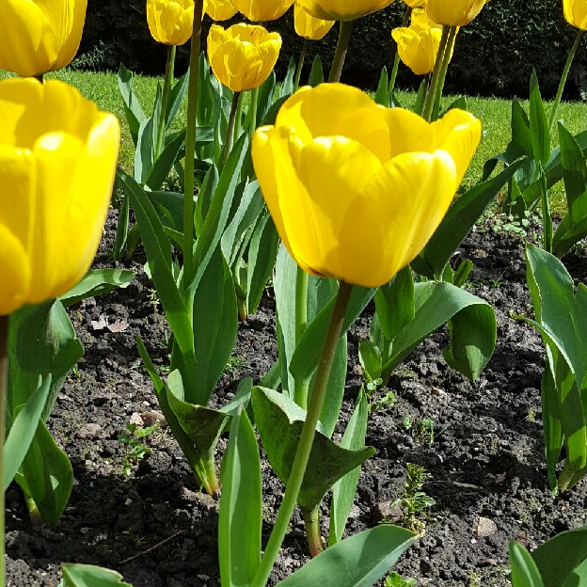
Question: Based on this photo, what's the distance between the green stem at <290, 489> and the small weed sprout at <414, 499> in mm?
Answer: 322 millimetres

